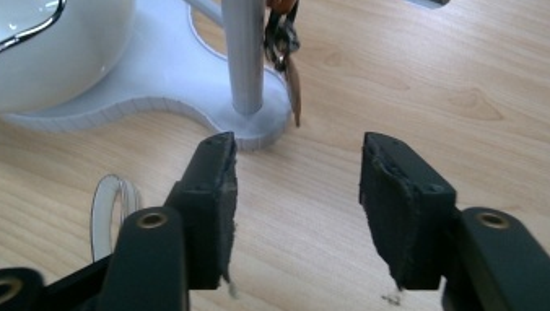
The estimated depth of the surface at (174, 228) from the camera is 6.7 cm.
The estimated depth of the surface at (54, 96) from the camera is 18.5 cm.
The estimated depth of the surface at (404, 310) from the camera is 19.8 cm.
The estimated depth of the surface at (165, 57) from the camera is 24.0 cm.
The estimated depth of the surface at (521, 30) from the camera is 27.8 cm.
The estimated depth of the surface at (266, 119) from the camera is 22.4 cm.
